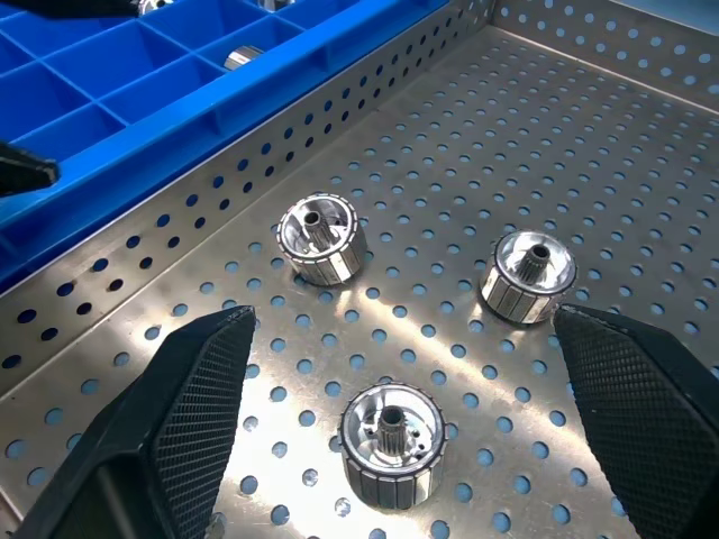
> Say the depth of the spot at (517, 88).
I'd estimate 32.0 cm.
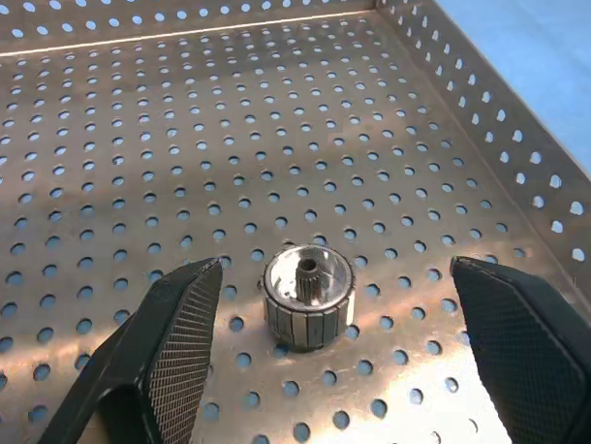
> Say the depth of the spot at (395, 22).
I'd estimate 32.7 cm.
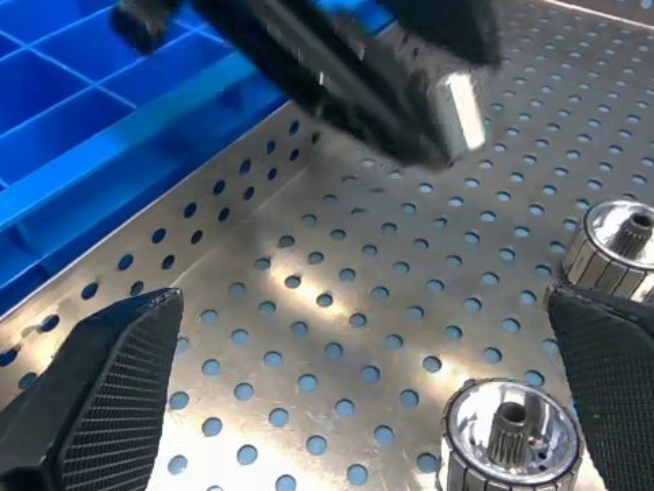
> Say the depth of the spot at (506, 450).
I'd estimate 14.8 cm.
